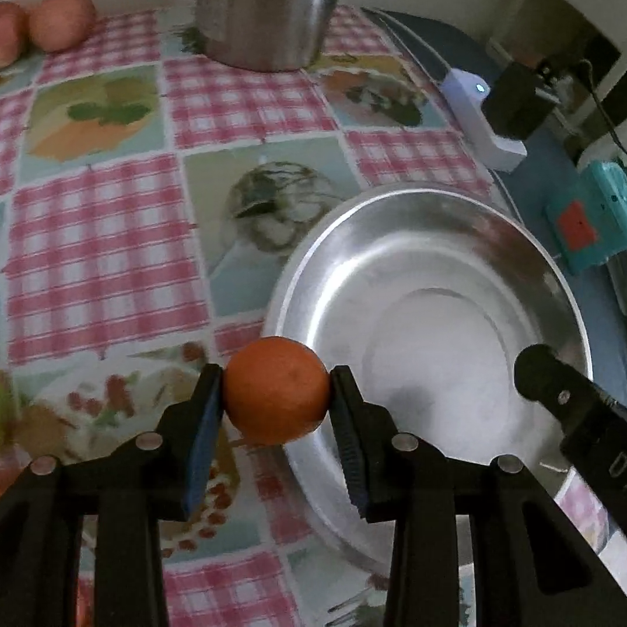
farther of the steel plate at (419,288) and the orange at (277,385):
the steel plate
